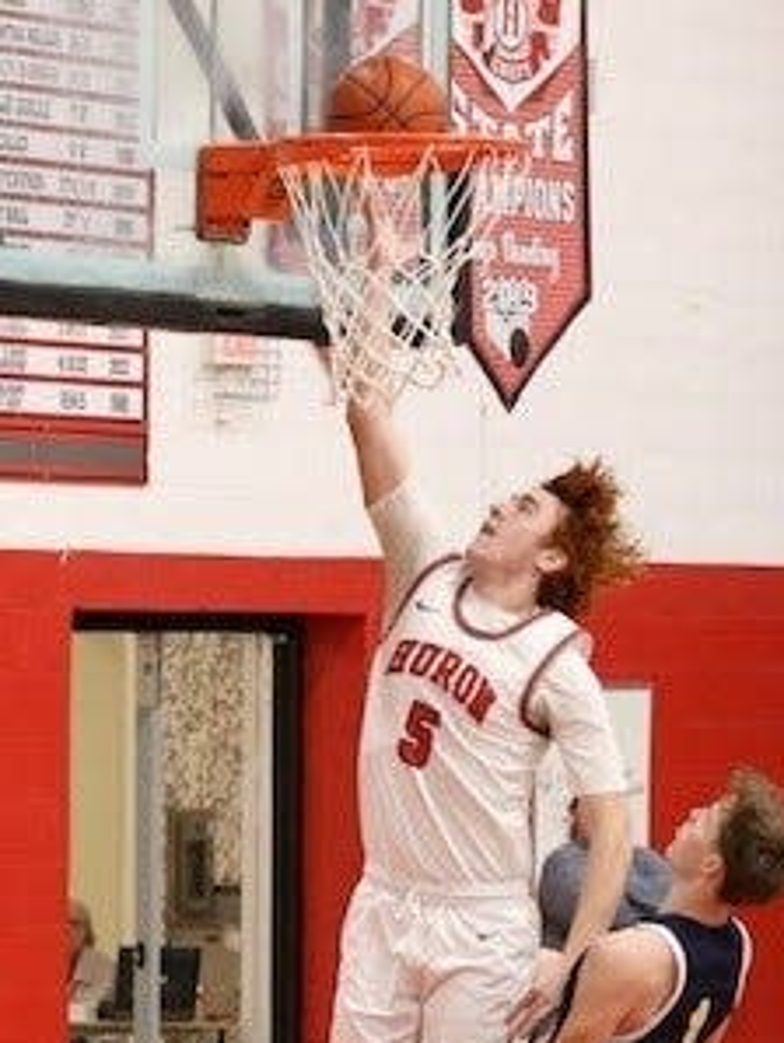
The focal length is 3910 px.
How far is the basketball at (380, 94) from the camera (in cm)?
896.9
